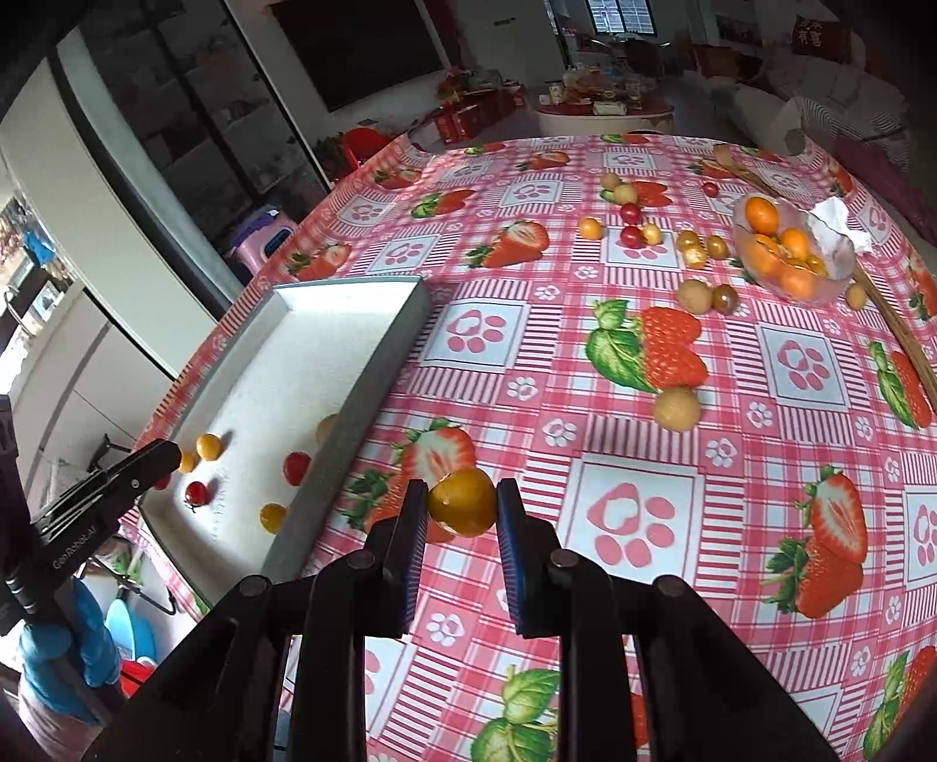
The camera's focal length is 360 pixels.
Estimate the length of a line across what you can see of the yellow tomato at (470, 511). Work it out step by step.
Real size ≈ 2.3 cm
Edges: (445, 477), (485, 531)
Apparent size = √((485 - 445)² + (531 - 477)²) = 67 px
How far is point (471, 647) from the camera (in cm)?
14.7
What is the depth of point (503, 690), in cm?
13.0
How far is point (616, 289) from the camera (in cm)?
25.0
